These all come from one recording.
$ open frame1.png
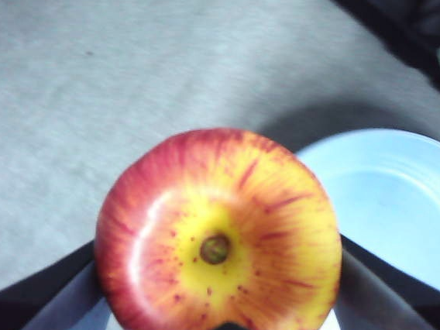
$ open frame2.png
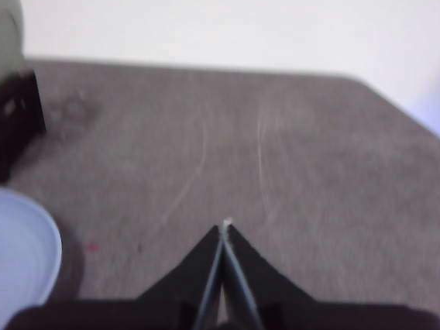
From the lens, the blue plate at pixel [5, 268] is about 0.25 metres away.
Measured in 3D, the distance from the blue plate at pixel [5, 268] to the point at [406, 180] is 0.41 metres.
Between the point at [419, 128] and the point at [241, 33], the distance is 0.38 metres.
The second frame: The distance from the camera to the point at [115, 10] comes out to 0.66 metres.
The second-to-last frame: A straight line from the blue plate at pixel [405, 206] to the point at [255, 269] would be 0.20 metres long.
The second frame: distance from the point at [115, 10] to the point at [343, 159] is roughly 0.51 metres
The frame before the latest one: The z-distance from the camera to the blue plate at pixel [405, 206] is 0.24 metres.
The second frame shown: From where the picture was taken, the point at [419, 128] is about 0.54 metres away.
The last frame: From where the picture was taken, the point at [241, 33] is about 0.71 metres away.
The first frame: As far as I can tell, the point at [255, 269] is 0.09 metres from the camera.
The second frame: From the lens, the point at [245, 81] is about 0.67 metres away.
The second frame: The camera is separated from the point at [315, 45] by 0.73 metres.
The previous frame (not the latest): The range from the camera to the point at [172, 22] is 0.22 metres.
